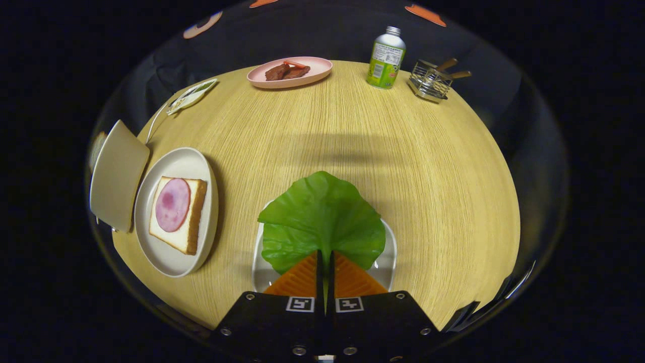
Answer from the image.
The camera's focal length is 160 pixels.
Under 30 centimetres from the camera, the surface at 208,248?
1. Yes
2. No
1. Yes
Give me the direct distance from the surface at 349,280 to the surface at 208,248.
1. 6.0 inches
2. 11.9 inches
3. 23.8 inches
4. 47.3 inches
1. 6.0 inches
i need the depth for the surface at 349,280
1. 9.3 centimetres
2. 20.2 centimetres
1. 9.3 centimetres
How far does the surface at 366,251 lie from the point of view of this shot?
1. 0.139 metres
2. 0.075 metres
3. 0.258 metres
1. 0.139 metres
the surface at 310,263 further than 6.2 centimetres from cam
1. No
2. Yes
2. Yes
